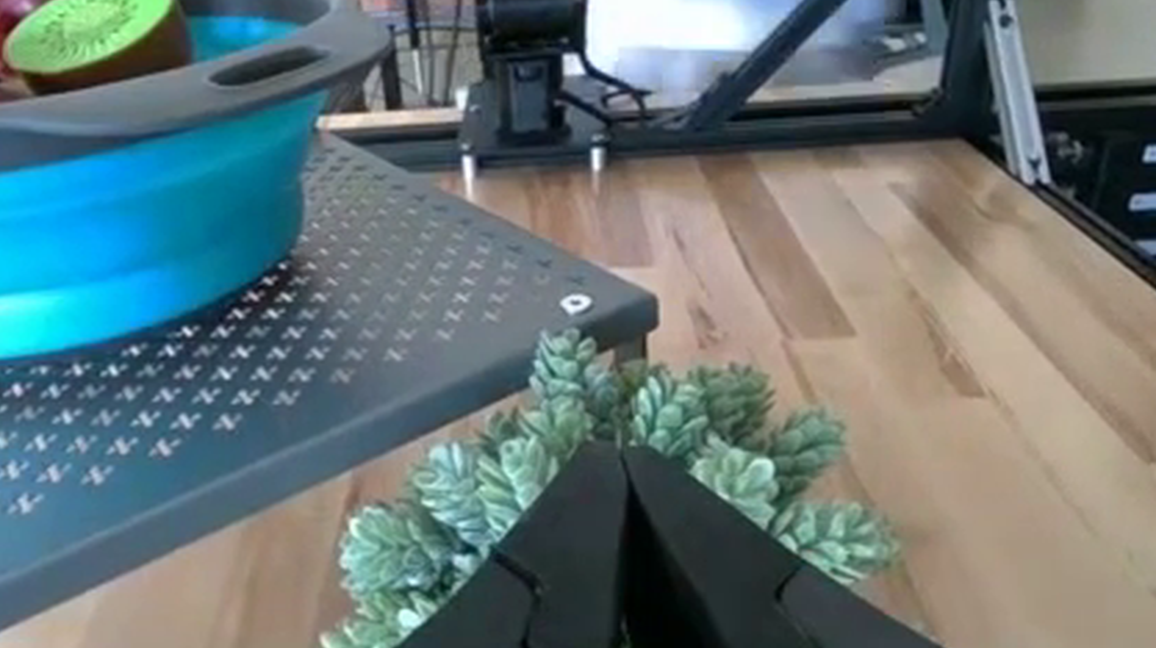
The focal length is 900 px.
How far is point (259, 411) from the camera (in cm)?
24.1
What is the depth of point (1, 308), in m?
0.240
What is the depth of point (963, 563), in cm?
36.9
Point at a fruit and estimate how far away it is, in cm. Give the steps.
Location: (31, 31)
Edge pixels: (2, 53), (184, 14)
Size in the image = √((184 − 2)² + (53 − 14)²) = 186 px
Real size ≈ 5.7 cm
Depth = focal length × real size / size in the image = 900 × 5.7 / 186 = 27.6 cm
